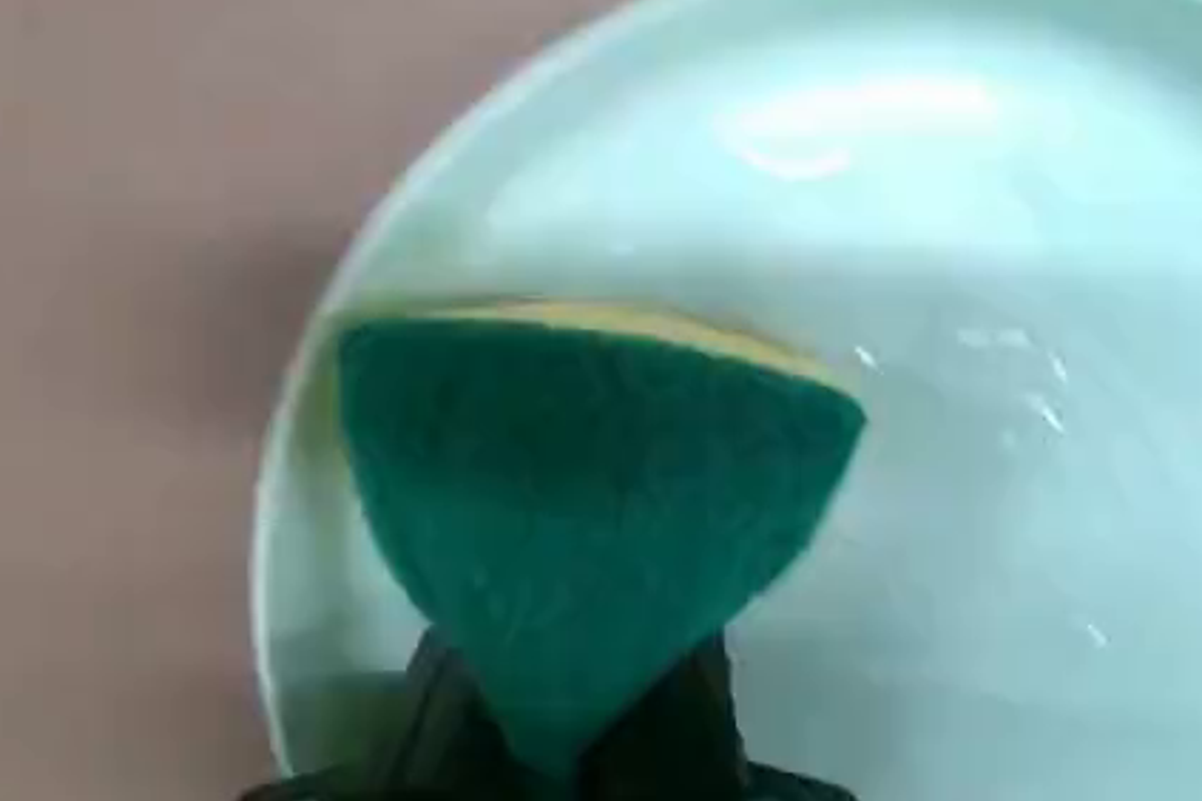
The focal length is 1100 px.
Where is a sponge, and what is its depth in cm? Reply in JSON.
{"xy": [586, 478], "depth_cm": 12.1}
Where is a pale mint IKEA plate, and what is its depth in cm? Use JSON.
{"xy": [1166, 583], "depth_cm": 16.4}
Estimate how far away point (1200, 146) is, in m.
0.151
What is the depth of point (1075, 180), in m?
0.155
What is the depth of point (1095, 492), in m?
0.162
